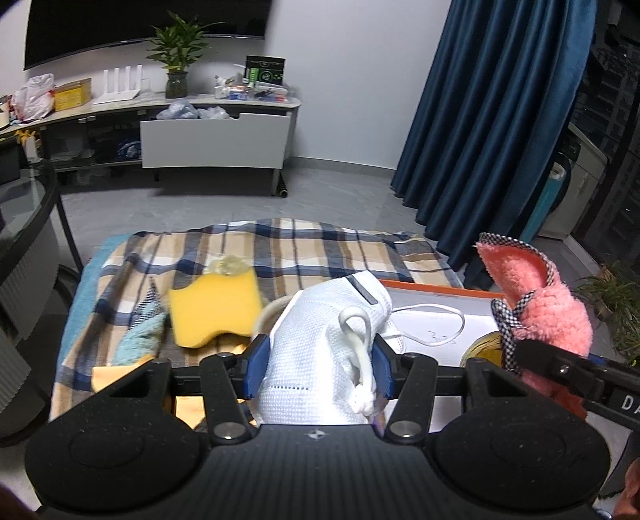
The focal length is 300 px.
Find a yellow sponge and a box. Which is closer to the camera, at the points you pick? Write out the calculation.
Yellow sponge: pixel (213, 310), depth: about 27.2 cm
Box: pixel (440, 316), depth: about 37.9 cm
Depths: 27.2 < 37.9
Closer to the camera: yellow sponge
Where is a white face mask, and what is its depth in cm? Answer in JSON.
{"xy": [320, 340], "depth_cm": 11.9}
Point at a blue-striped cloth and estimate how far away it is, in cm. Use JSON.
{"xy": [139, 340], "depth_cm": 23.6}
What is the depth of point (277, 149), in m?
1.057
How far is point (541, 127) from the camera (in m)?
0.661
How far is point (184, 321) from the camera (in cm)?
26.8
